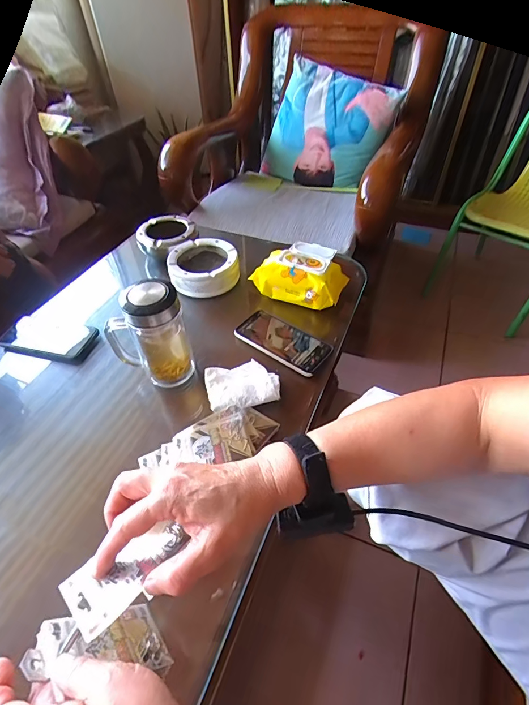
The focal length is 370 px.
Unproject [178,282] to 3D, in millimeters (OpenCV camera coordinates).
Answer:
(-170, -139, 729)

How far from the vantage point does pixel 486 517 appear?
35.4 centimetres

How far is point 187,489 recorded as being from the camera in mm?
285

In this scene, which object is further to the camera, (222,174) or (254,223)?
(222,174)

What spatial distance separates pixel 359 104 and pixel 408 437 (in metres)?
1.193

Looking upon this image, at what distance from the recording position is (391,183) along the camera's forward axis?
90.1 cm

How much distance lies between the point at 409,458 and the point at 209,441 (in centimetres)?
25.7

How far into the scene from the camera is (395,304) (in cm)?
147.8

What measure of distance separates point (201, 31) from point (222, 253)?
5.579ft

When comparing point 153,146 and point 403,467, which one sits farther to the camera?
point 153,146

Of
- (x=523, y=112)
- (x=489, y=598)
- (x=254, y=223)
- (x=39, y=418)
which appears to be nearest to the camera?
(x=489, y=598)

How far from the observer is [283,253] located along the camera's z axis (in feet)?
2.331

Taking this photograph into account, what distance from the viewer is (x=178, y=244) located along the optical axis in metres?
0.781

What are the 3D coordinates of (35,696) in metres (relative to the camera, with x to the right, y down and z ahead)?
(-0.156, 0.235, 0.252)

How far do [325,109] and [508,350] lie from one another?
1030 millimetres

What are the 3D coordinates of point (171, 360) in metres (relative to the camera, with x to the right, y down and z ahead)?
(-0.143, 0.012, 0.570)

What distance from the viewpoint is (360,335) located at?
4.051ft

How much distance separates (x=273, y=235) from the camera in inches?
44.07

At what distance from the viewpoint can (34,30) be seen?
1.501 metres

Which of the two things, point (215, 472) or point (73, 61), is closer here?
point (215, 472)

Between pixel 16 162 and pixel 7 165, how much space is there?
2.7 cm

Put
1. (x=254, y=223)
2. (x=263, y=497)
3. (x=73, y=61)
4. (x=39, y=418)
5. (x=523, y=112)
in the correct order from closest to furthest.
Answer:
(x=263, y=497) < (x=39, y=418) < (x=254, y=223) < (x=523, y=112) < (x=73, y=61)

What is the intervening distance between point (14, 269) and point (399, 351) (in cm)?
117.8
